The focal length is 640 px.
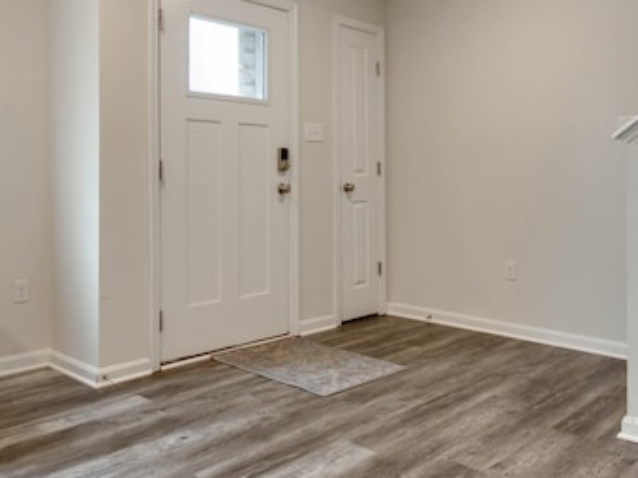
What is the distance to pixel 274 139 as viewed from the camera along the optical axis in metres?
3.91

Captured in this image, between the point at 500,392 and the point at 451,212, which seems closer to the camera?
the point at 500,392

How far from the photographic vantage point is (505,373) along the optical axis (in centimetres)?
333

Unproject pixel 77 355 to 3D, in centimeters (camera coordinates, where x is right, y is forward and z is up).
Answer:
(-121, 339, -58)

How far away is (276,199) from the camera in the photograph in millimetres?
3954

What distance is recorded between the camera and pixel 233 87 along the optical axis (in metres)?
3.70

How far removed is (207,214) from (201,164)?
0.29 meters

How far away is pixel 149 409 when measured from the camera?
291 cm

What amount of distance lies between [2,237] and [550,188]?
10.1 ft

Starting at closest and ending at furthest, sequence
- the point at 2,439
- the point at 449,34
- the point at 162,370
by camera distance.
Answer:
the point at 2,439 → the point at 162,370 → the point at 449,34

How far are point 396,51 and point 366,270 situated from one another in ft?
5.30

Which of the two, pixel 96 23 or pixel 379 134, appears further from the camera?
pixel 379 134

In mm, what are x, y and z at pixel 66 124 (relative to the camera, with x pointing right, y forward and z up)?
(-1308, 3360, 604)

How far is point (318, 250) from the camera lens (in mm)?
4216

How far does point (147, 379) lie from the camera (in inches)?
131

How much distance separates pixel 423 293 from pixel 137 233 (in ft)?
6.94

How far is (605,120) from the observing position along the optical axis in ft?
11.5

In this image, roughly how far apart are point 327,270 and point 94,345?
5.19 ft

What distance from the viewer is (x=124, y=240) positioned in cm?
327

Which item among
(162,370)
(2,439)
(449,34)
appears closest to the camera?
(2,439)

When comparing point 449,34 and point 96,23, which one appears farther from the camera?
point 449,34

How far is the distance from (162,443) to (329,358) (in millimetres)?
1244

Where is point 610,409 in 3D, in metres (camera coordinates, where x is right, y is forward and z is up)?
(1.28, 2.81, -0.74)
